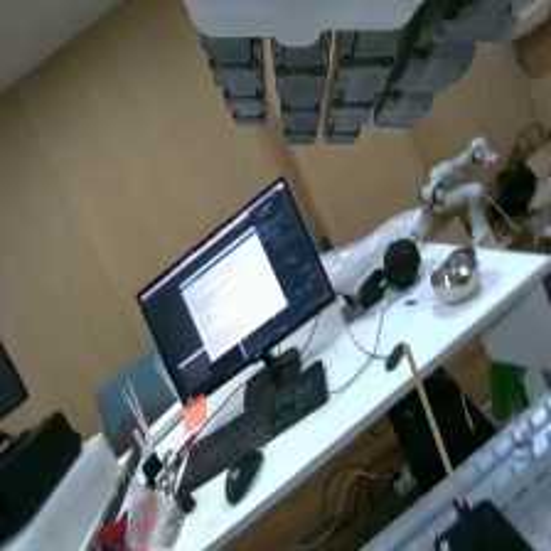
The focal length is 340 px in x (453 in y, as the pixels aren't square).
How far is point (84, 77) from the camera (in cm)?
246.0
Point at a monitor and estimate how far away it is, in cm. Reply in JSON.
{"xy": [222, 308], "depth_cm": 104.7}
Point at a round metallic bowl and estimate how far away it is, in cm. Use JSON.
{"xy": [458, 276], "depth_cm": 78.6}
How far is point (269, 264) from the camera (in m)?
1.029
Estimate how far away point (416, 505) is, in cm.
40.3
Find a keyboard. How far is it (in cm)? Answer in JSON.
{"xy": [212, 453], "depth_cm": 91.0}
